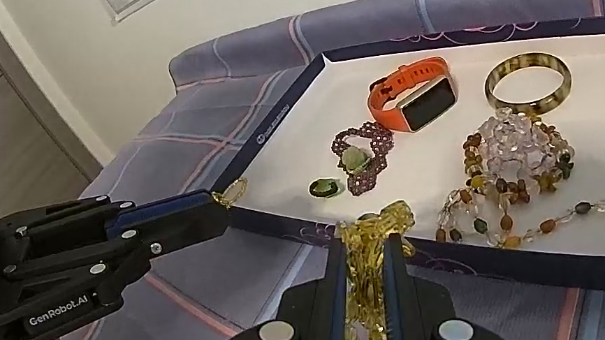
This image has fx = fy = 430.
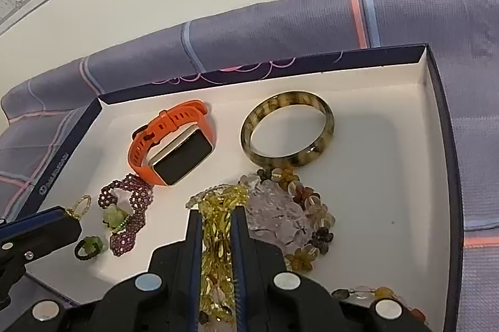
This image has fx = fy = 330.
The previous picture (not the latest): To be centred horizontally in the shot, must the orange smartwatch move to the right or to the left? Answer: left
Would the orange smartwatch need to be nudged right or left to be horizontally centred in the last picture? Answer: right
